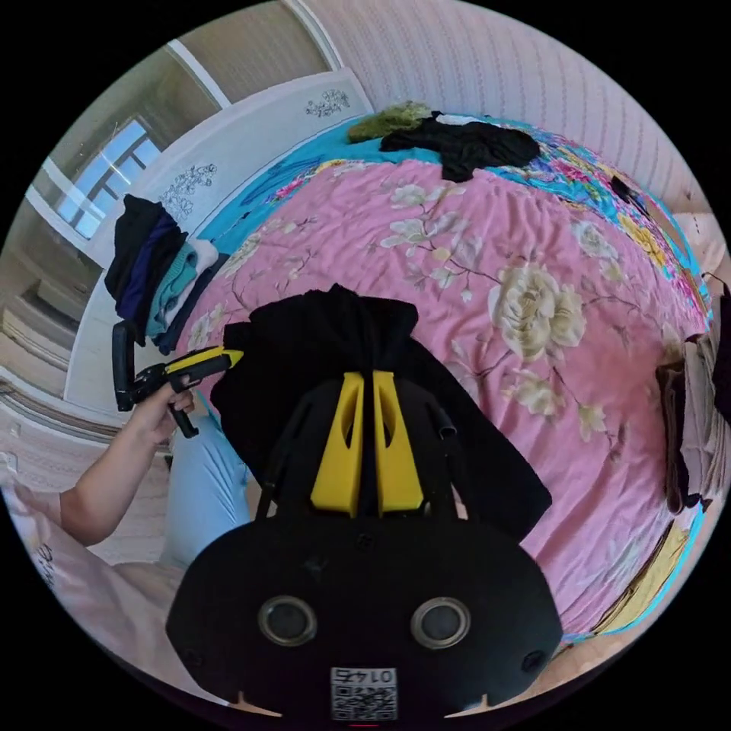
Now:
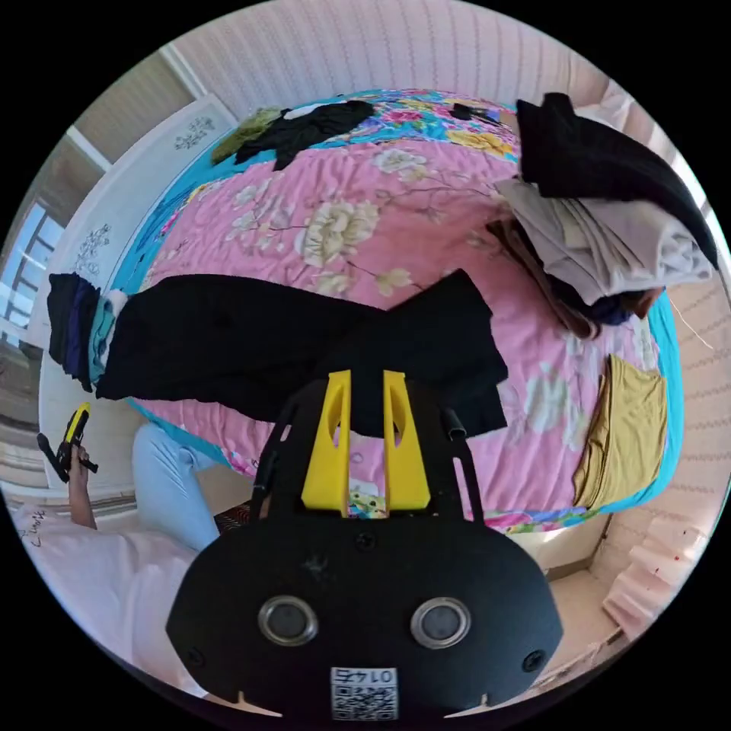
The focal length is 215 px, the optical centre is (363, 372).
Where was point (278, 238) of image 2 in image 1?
[463, 281]
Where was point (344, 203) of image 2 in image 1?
[548, 275]
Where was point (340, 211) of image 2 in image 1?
[545, 284]
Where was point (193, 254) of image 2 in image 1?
[327, 243]
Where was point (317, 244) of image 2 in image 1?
[517, 320]
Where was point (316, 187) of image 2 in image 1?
[512, 232]
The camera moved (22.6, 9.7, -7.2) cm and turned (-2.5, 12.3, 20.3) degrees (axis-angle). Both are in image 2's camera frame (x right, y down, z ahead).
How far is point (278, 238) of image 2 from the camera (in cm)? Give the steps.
Match in image 1: (463, 281)
Lens distortion: too large to triangulate
Depth ≈ 40.7 cm
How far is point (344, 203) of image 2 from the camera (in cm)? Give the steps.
Match in image 1: (548, 275)
Lens distortion: too large to triangulate
Depth ≈ 38.9 cm
